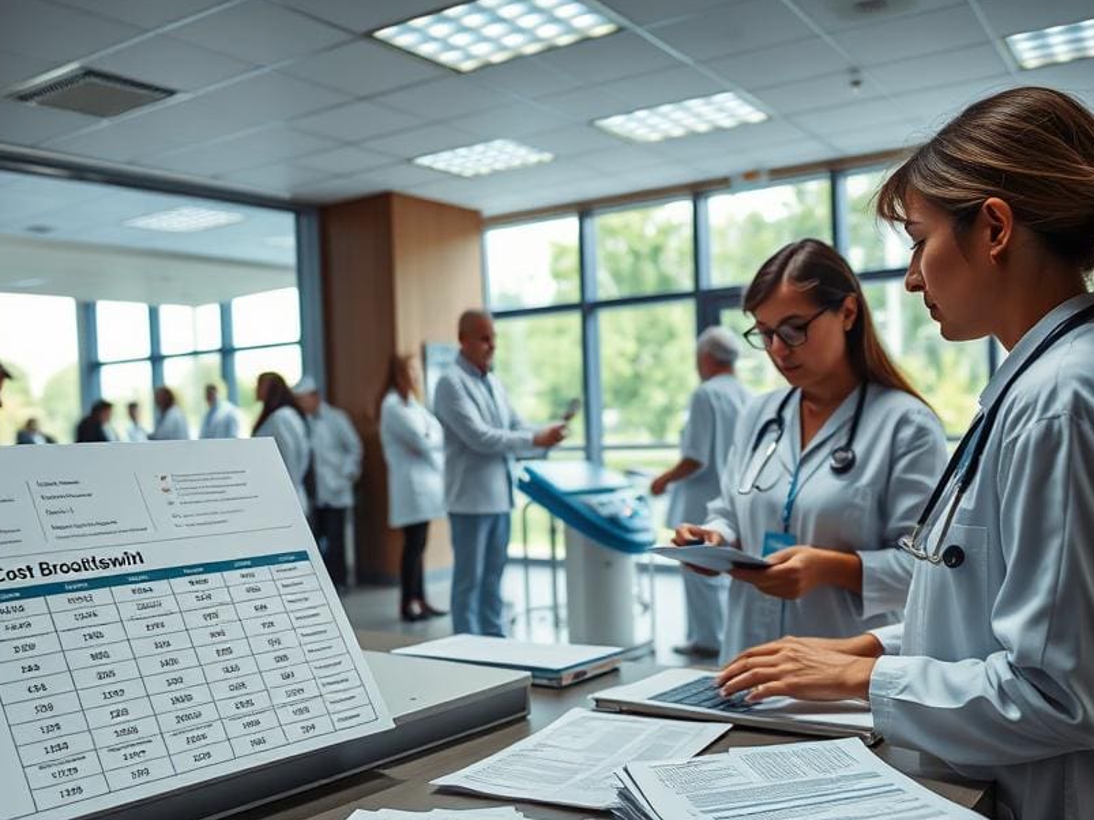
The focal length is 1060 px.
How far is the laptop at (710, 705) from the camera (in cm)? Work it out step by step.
Edges: (591, 696), (876, 734)
True size ≈ 33.6 cm
Size in the image = √((876 - 591)² + (734 - 696)²) = 288 px
Distance from the camera = focal length × true size / size in the image = 1060 × 33.6 / 288 = 123.7 cm
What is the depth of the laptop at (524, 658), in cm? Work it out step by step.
Edges: (396, 651), (614, 670)
True size ≈ 32.0 cm
Size in the image = √((614 - 396)² + (670 - 651)²) = 219 px
Distance from the camera = focal length × true size / size in the image = 1060 × 32.0 / 219 = 154.9 cm
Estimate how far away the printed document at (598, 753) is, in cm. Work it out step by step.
Edges: (432, 785), (728, 725)
True size ≈ 31.8 cm
Size in the image = √((728 - 432)² + (785 - 725)²) = 302 px
Distance from the camera = focal length × true size / size in the image = 1060 × 31.8 / 302 = 111.6 cm
